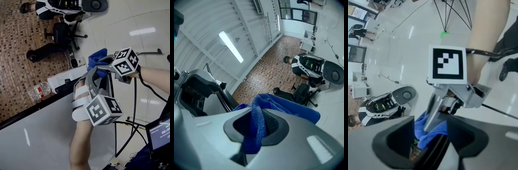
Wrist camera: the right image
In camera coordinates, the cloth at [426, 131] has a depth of 15 cm.
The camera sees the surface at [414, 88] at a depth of 136 cm.
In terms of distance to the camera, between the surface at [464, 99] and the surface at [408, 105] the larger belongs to the surface at [408, 105].
